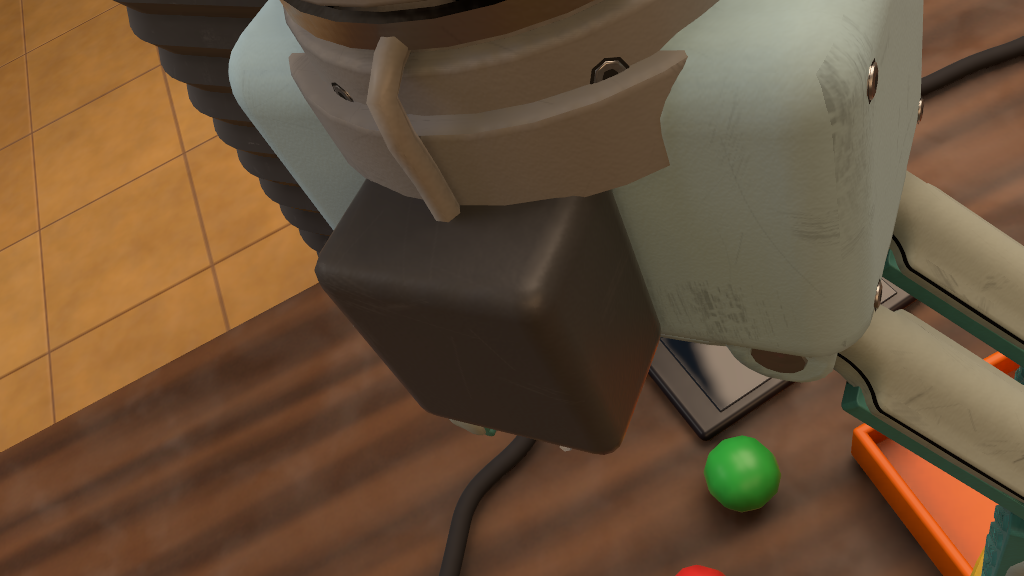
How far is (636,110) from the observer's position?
0.09 meters

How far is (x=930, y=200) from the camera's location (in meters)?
0.14

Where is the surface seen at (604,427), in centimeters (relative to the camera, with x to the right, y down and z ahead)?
(1.1, 1.7, 10.7)

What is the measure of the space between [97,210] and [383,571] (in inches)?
66.74

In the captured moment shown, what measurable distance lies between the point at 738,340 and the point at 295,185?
81.6cm

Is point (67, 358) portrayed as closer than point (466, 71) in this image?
No

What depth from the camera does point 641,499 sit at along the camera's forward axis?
0.42 m

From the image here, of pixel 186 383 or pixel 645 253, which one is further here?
pixel 186 383

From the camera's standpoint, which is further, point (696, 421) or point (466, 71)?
point (696, 421)

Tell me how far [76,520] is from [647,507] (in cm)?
34.0

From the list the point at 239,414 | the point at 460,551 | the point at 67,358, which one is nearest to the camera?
the point at 460,551

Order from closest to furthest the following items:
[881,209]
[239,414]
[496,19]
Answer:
1. [496,19]
2. [881,209]
3. [239,414]

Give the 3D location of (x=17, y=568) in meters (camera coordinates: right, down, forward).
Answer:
(-0.290, 0.165, 0.506)

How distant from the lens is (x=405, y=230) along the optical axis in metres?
0.10

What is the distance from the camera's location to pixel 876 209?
0.10 meters

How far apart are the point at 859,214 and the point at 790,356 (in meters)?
0.03

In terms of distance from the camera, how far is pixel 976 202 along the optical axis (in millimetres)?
459

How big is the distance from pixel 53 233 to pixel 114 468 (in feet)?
5.15

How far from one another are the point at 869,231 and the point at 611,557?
1.122 feet

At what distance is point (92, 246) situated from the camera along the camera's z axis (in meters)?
1.82

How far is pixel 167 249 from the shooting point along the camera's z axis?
1748mm

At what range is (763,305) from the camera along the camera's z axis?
0.11 meters

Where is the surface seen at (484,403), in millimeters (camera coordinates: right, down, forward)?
(-4, 15, 112)
